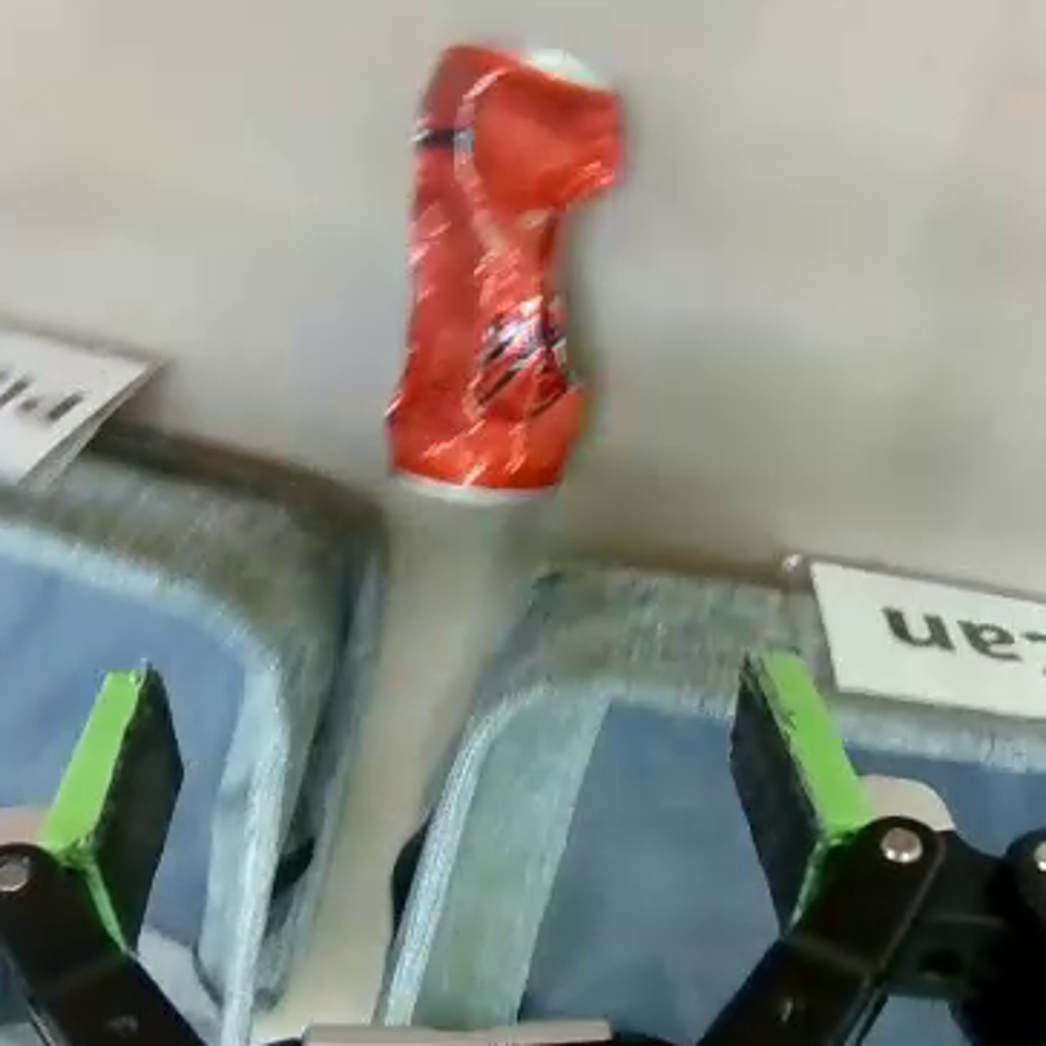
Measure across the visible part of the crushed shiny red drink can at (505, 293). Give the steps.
Actual size ≈ 12.2 cm
Opposite edges: (486, 494), (528, 53)
Size in the image = √((528 − 486)² + (494 − 53)²) = 443 px
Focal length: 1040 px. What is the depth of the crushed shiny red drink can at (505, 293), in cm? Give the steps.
Distance from the camera = focal length × actual size ÷ size in the image = 1040 × 12.2 ÷ 443 = 28.6 cm
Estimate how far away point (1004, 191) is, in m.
0.29
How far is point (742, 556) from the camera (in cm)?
32.0
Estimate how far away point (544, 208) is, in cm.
28.4
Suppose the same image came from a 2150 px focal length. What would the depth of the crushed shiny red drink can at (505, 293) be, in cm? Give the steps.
Distance from the camera = focal length × actual size ÷ size in the image = 2150 × 12.2 ÷ 443 = 59.2 cm
